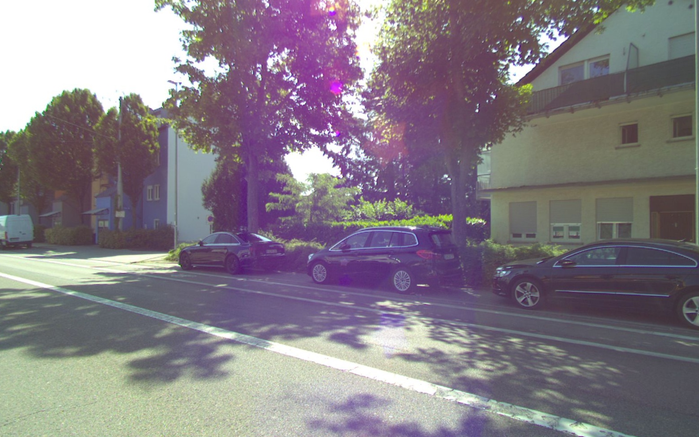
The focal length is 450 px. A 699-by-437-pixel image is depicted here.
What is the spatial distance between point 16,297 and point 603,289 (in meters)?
11.4

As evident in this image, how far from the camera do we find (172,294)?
9.73 metres

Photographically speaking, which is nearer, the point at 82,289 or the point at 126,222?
the point at 82,289

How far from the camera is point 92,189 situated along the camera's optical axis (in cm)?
4375

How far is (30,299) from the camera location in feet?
28.9

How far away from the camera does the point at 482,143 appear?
1280cm

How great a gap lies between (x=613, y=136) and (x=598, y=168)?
4.11 feet

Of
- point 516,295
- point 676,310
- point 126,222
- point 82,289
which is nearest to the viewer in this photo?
point 676,310

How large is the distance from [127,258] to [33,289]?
50.5 feet

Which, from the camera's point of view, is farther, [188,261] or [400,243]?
[188,261]

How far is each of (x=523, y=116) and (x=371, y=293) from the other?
234 inches

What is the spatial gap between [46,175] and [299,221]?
25491 mm

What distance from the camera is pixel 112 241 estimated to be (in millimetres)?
30907

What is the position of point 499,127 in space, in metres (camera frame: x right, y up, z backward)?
(3.95, 2.35, -11.93)

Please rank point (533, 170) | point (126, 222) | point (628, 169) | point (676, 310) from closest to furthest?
point (676, 310), point (628, 169), point (533, 170), point (126, 222)

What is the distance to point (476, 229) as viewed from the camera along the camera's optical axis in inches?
772

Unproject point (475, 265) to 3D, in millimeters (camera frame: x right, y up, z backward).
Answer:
(3440, -1253, -12316)

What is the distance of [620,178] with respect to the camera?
17.0 metres

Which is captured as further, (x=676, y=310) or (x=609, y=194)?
(x=609, y=194)

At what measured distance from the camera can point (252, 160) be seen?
65.5ft

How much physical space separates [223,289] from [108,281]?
374cm

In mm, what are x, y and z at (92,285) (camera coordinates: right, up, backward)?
(-6537, -1654, -11173)

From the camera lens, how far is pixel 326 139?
66.2 ft
